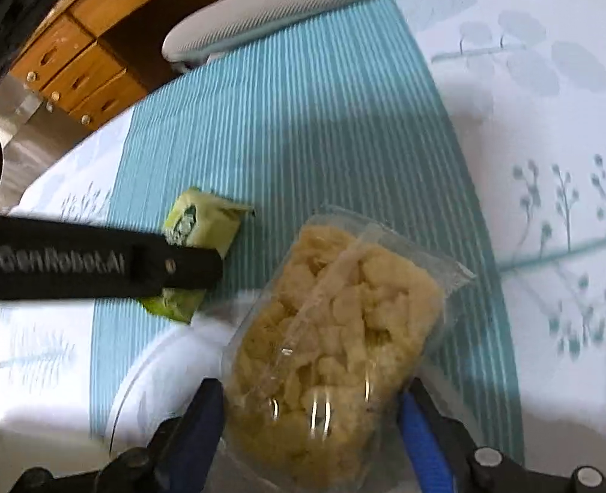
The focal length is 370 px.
Pixel 210,11 closer than 6 inches to the lens? no
Compute the depth of pixel 178,292 in camera coordinates. Report lengths in inches. A rough figure will do. 6
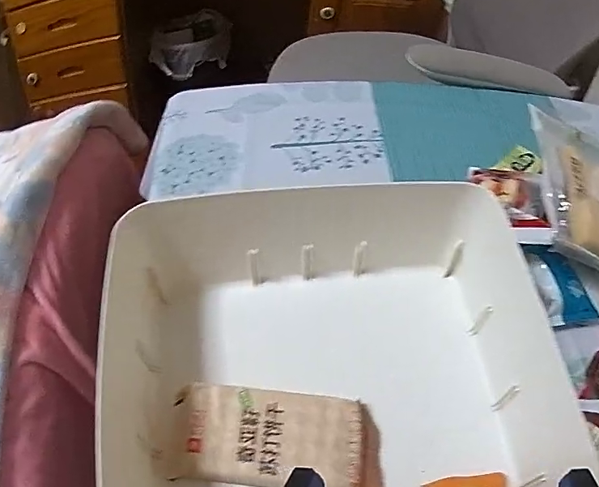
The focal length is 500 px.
Pixel 42,107 closer than 100 inches to the lens? yes
Compute the depth of pixel 71,394 in camera coordinates. Report lengths in inches. A rough figure will do. 21
